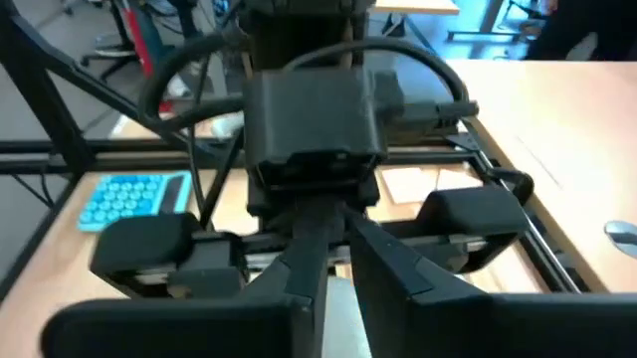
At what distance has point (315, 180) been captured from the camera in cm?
13.2

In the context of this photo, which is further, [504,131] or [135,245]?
[504,131]

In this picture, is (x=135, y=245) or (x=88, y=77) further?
(x=88, y=77)

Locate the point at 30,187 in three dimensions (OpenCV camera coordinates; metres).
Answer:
(-0.493, 0.015, 0.552)

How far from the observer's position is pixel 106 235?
5.24 inches

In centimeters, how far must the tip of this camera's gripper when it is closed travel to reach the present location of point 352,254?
1.0

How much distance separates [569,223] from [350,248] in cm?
59.3

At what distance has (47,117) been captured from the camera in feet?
1.624

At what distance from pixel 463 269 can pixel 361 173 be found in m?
0.088

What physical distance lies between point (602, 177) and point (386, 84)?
0.735m

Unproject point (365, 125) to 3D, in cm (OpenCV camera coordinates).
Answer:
(1.6, -1.7, 10.5)

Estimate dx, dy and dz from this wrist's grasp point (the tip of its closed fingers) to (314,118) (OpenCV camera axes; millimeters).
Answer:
(-11, -38, -5)

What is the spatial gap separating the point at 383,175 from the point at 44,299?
0.537 metres

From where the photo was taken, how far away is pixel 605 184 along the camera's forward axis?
0.607m

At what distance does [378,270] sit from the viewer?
7.4 centimetres

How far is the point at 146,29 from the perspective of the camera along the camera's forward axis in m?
1.864

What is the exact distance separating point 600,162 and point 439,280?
0.815 meters

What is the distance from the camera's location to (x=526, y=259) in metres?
0.489

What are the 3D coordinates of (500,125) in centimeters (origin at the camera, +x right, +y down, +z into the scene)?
(42.2, -12.2, 73.7)

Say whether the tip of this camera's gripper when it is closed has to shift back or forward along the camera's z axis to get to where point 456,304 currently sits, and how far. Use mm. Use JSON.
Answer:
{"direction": "back", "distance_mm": 67}

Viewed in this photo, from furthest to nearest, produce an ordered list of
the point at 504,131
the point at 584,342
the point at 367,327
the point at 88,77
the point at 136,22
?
the point at 136,22, the point at 504,131, the point at 88,77, the point at 367,327, the point at 584,342

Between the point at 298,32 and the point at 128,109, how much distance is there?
1.508 feet

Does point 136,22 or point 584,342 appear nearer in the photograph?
point 584,342

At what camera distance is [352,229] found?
101mm

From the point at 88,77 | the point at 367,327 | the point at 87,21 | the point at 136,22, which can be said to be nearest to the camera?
the point at 367,327

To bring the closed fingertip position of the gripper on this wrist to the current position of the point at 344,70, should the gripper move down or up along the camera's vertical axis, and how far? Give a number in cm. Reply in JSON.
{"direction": "up", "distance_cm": 5.6}

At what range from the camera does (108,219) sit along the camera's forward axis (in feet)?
1.568
